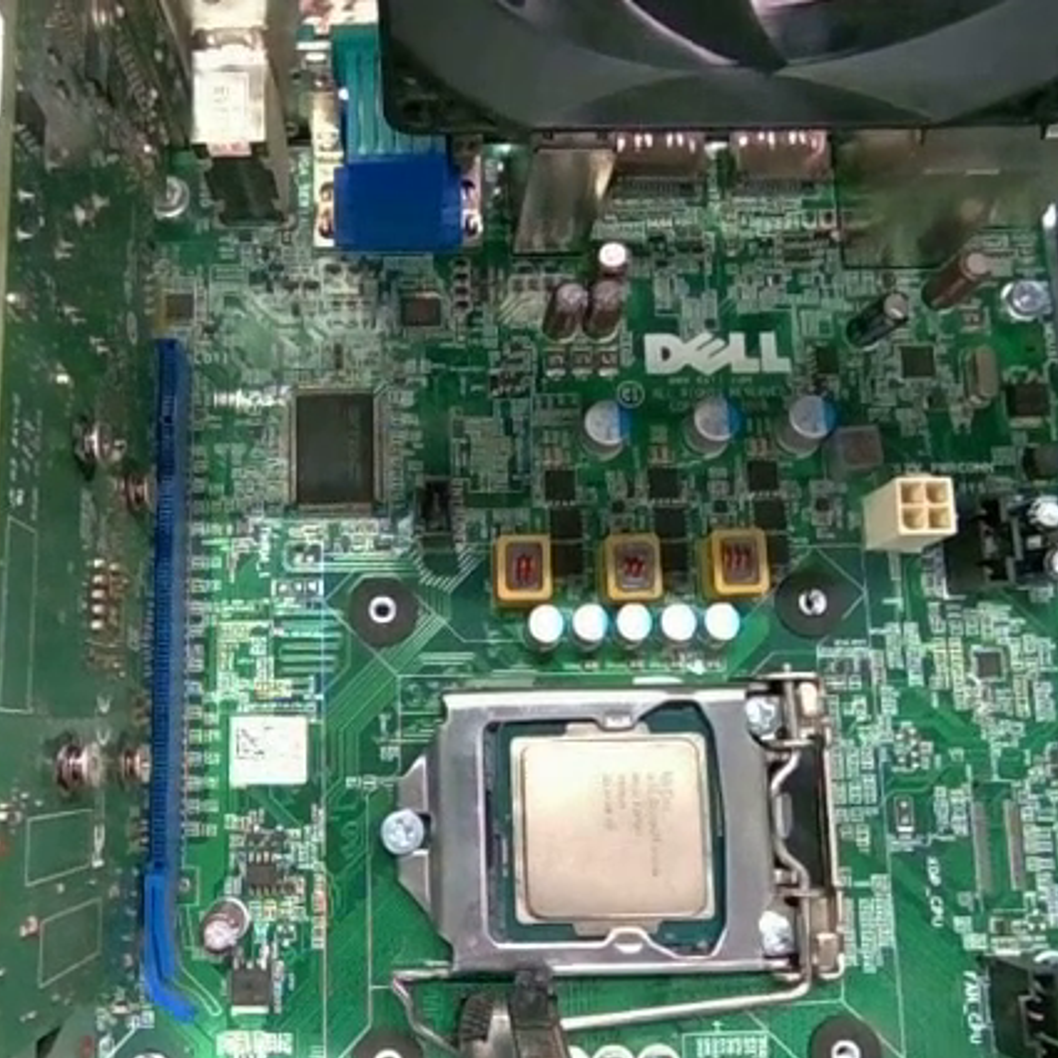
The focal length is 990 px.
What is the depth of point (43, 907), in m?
0.112
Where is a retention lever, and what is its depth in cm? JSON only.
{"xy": [419, 1009], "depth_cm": 16.2}
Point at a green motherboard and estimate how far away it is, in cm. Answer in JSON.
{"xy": [364, 299], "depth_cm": 18.0}
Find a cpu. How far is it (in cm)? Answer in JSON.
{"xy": [613, 827], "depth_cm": 16.1}
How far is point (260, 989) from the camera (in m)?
0.160
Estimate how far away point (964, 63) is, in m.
0.124
